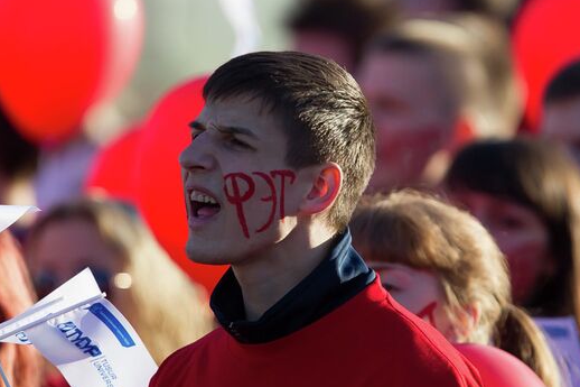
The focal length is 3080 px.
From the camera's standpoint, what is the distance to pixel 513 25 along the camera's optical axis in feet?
53.2

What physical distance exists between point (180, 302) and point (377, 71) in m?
2.37

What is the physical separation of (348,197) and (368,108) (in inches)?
7.5

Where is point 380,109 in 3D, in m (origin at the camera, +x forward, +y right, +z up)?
(12.11, 0.35, 0.33)

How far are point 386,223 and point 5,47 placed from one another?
5975mm

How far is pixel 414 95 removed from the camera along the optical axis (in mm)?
12031

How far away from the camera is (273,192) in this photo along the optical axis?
19.0 feet

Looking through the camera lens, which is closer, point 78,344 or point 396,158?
point 78,344

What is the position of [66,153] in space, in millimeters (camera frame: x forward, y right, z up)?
(14279, -1035, 187)

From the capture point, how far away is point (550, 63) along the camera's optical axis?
48.2 feet

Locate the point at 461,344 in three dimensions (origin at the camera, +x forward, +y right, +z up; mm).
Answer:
(6876, 384, -338)

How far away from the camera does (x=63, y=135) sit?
45.7 ft

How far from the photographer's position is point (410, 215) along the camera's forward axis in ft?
24.1

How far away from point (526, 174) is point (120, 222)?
156 centimetres

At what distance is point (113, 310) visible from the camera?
19.3 feet

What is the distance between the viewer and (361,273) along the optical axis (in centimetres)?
588

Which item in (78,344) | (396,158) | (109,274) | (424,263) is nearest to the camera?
(78,344)

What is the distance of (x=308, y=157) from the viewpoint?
5809mm

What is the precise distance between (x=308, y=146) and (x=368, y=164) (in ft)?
0.94

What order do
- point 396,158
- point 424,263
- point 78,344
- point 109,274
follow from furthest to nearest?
point 396,158 > point 109,274 > point 424,263 > point 78,344

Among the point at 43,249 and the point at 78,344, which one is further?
the point at 43,249

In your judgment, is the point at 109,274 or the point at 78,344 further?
the point at 109,274

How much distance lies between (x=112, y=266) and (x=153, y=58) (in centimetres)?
2248
